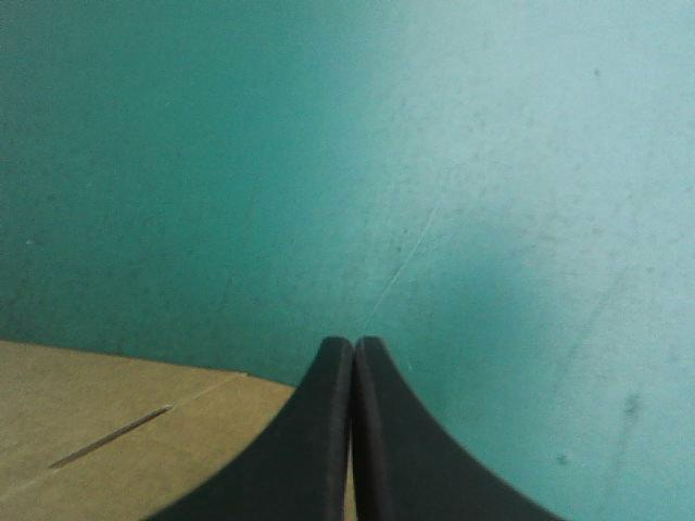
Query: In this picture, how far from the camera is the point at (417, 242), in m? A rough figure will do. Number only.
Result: 0.25
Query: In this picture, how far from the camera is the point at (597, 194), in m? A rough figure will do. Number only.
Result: 0.23
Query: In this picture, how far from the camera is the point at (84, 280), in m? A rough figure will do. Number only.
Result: 0.29
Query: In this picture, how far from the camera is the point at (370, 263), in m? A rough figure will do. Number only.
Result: 0.25
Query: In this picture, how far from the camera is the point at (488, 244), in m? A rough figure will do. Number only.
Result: 0.24
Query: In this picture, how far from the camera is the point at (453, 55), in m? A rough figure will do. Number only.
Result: 0.24
